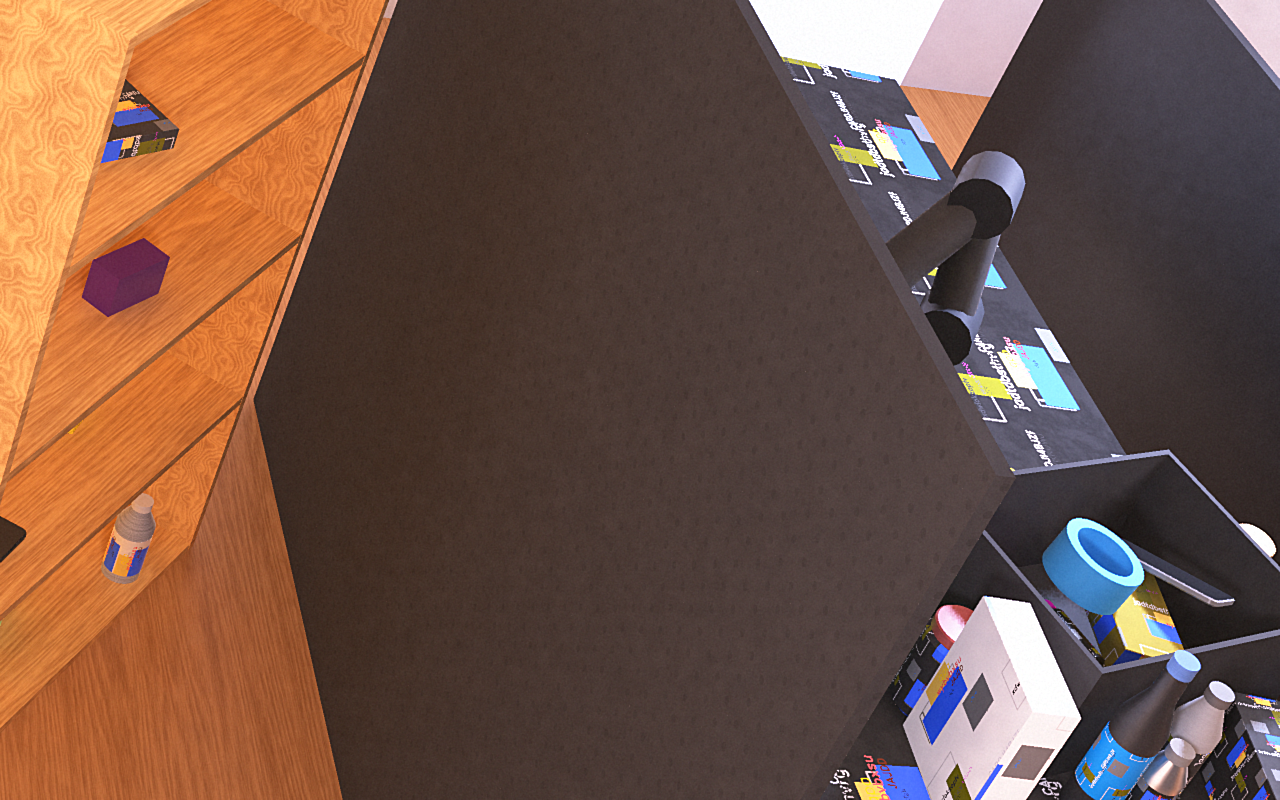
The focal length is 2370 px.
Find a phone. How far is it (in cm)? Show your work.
Pixel: (1180, 578)
Edges: (1135, 555), (1228, 605)
Apparent span = √((1228 - 1135)² + (605 - 555)²) = 106 px
Physical span ≈ 12.0 cm
Depth = focal length × physical span / apparent span = 2370 × 12.0 / 106 = 268.3 cm
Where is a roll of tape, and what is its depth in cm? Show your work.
Pixel: (1092, 567)
Edges: (1057, 537), (1128, 597)
Apparent span = √((1128 - 1057)² + (597 - 537)²) = 93 px
Physical span ≈ 10.2 cm
Depth = focal length × physical span / apparent span = 2370 × 10.2 / 93 = 259.9 cm
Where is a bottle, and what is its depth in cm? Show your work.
Pixel: (1132, 736)
Edges: (1112, 717), (1159, 750)
Apparent span = √((1159 - 1112)² + (750 - 717)²) = 57 px
Physical span ≈ 5.8 cm
Depth = focal length × physical span / apparent span = 2370 × 5.8 / 57 = 241.2 cm
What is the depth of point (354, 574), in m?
3.404
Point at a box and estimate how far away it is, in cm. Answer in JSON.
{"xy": [992, 709], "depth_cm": 240.6}
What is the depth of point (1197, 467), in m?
3.366
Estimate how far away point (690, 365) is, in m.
2.520
